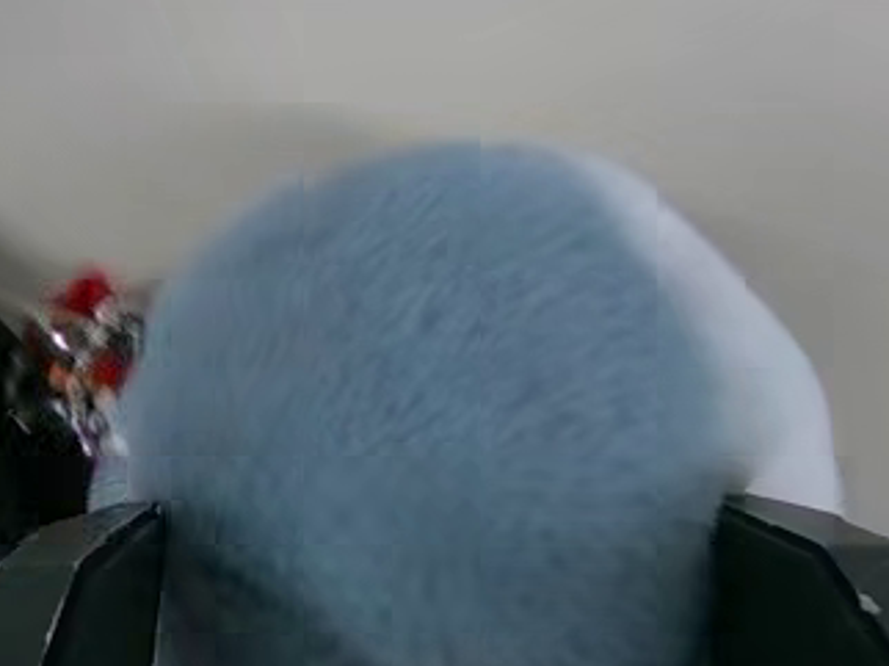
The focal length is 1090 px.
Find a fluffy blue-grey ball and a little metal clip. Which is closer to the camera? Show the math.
Fluffy blue-grey ball: pixel (443, 520), depth: about 8.8 cm
Little metal clip: pixel (62, 363), depth: about 13.7 cm
Compare the depths: 8.8 < 13.7
Closer to the camera: fluffy blue-grey ball
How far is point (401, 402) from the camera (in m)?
0.090
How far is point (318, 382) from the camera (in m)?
0.092
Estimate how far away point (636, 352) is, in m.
0.089
